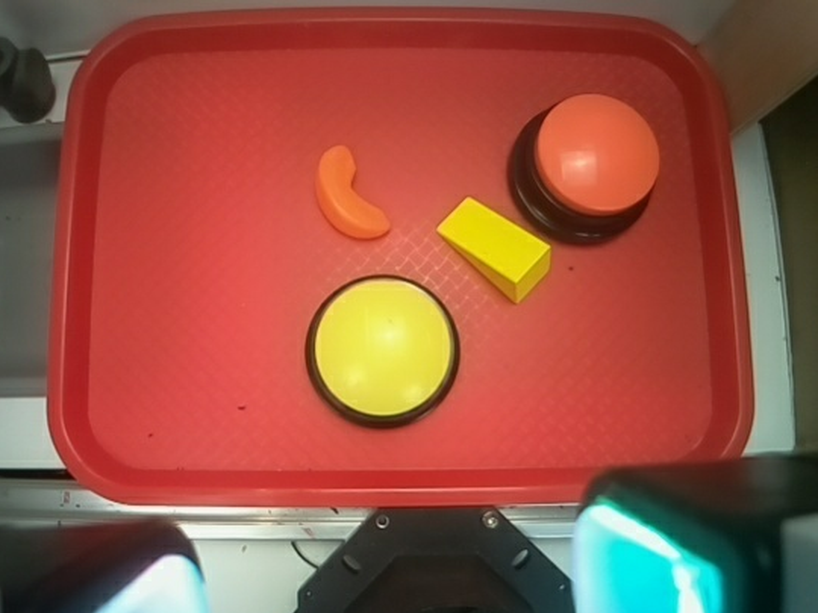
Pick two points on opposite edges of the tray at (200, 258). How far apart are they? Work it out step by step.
Physical span ~ 41.3 cm
Edge pixels: (56, 258), (741, 258)
Span in the image = 741 - 56 = 685 px
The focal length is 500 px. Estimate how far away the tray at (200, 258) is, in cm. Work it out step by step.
Depth = focal length * physical span / span in the image = 500 * 41.3 / 685 = 30.1 cm
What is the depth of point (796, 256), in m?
0.302
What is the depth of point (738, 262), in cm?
28.8
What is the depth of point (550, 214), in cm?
28.7
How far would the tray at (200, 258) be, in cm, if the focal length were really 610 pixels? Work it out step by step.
Depth = focal length * physical span / span in the image = 610 * 41.3 / 685 = 36.8 cm
